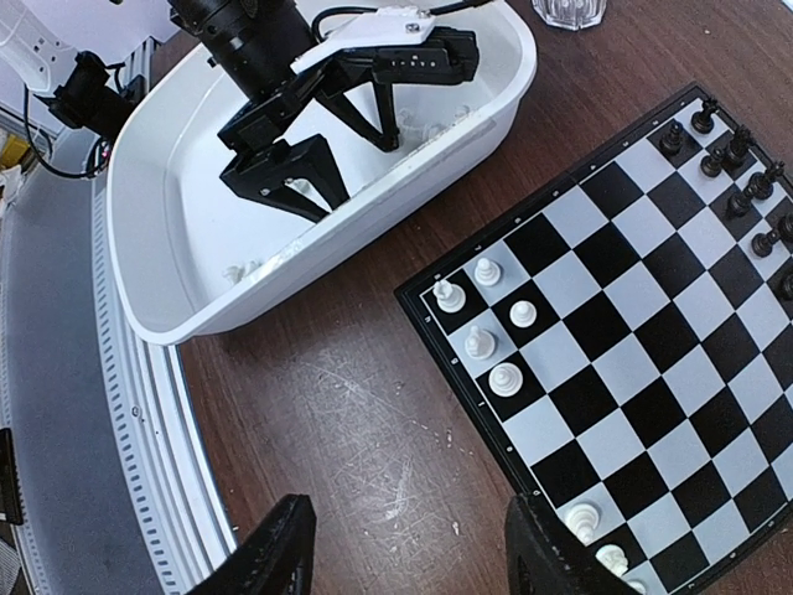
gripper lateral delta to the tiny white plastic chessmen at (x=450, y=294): right by 25 millimetres
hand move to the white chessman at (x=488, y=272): right by 48 millimetres, up by 1 millimetre and forward by 166 millimetres
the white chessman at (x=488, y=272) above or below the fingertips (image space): above
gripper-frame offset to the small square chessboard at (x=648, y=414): right by 140 millimetres, down by 61 millimetres, forward by 101 millimetres
